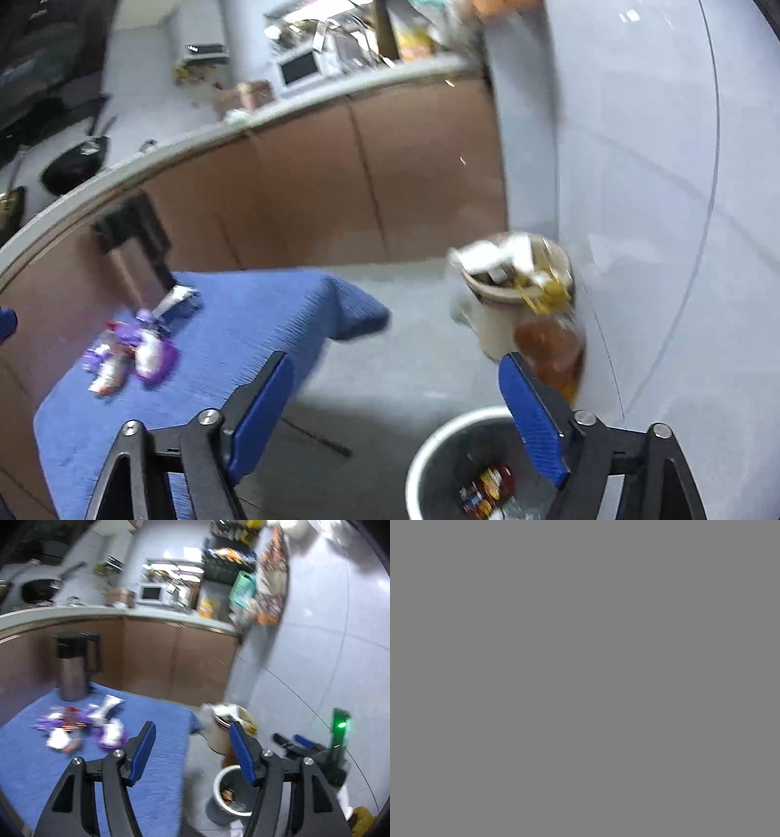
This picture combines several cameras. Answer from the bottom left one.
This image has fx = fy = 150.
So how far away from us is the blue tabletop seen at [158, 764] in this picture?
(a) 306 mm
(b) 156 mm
(a)
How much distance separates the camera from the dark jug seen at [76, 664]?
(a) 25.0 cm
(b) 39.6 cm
(b)
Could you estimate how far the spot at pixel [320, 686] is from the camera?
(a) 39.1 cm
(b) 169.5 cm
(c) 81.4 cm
(a)
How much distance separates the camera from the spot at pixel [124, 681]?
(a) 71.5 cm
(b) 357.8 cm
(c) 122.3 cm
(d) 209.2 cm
(c)
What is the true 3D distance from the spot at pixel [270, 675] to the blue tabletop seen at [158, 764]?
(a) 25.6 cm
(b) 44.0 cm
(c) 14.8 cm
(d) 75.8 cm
(d)
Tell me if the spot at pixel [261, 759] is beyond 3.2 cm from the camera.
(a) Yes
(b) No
(a)
